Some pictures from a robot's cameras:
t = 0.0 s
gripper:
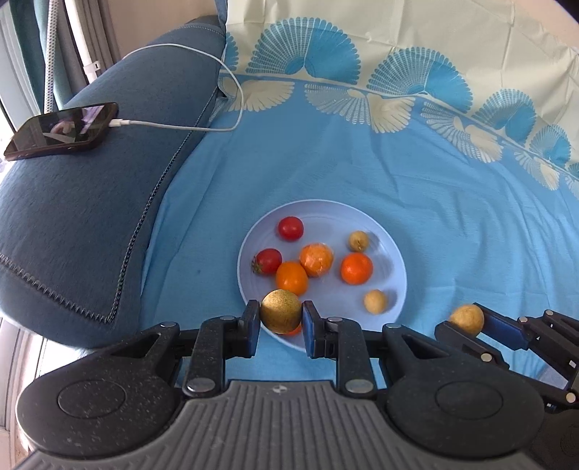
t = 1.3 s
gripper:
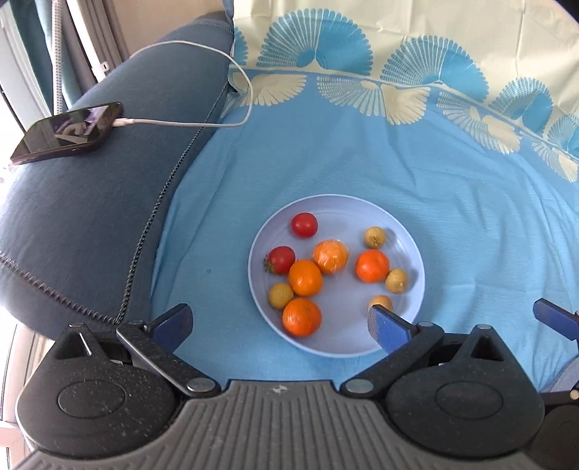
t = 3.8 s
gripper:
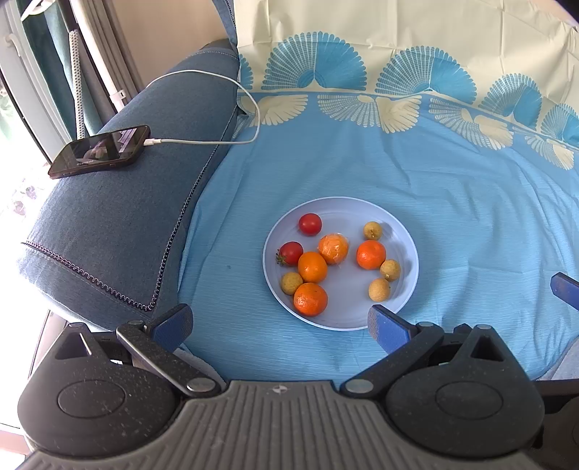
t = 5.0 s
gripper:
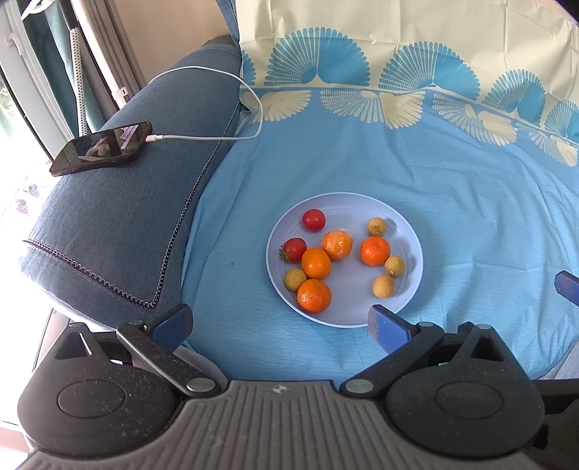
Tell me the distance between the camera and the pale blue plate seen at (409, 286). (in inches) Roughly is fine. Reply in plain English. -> I'd estimate 12 inches.
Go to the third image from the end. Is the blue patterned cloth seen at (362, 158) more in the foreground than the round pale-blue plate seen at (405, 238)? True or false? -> false
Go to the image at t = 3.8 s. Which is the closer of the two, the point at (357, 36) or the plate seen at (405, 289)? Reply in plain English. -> The plate seen at (405, 289).
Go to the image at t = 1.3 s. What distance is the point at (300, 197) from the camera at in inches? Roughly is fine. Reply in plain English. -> It's 14 inches away.
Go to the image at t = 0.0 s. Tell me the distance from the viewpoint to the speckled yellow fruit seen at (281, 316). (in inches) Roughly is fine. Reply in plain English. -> 5 inches or so.
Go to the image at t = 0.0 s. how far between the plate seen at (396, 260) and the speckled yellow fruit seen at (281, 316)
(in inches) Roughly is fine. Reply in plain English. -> I'd say 9 inches.
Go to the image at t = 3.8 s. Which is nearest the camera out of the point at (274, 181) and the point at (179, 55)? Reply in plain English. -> Should be the point at (274, 181).
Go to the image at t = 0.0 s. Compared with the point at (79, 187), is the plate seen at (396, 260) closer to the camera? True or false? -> false
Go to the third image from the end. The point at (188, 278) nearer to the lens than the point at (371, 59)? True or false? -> true
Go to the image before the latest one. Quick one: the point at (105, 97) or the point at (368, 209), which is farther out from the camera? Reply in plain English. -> The more distant is the point at (105, 97).
